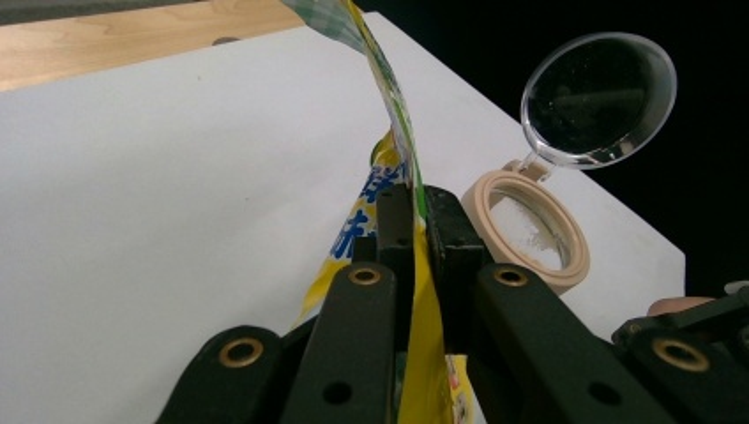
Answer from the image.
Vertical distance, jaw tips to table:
139 mm.
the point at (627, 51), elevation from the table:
172 mm.
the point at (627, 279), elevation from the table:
0 mm.
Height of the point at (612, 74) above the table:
158 mm.
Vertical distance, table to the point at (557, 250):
75 mm.
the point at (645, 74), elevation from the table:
167 mm.
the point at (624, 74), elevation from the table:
161 mm.
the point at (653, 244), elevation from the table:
0 mm.
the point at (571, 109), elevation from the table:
131 mm.
